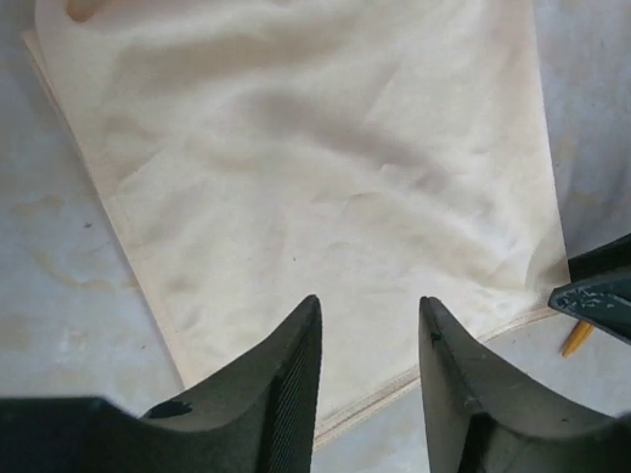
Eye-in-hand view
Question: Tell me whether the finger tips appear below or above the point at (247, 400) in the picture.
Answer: above

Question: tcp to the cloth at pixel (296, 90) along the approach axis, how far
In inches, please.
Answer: 5.2 in

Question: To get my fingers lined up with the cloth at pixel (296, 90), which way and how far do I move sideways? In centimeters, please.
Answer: 3.6 cm left

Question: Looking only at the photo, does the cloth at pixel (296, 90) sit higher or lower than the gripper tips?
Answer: higher

